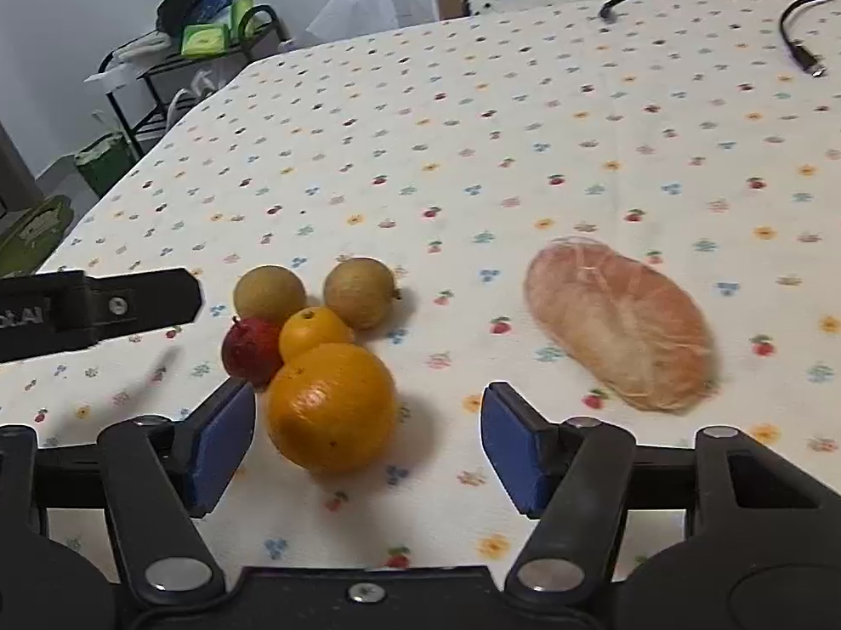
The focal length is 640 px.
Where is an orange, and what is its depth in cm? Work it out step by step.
Location: (331, 401)
Edges: (332, 343), (332, 472)
Size in the image = 472 - 343 = 129 px
Real size ~ 3.7 cm
Distance = focal length * real size / size in the image = 640 * 3.7 / 129 = 18.4 cm
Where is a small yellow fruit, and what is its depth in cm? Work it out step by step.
Location: (359, 286)
Edges: (335, 267), (388, 313)
Size in the image = sqrt((388 - 335)**2 + (313 - 267)**2) = 70 px
Real size ~ 2.5 cm
Distance = focal length * real size / size in the image = 640 * 2.5 / 70 = 22.9 cm
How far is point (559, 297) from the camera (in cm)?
19.4
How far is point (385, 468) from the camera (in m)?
0.180
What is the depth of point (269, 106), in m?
0.441
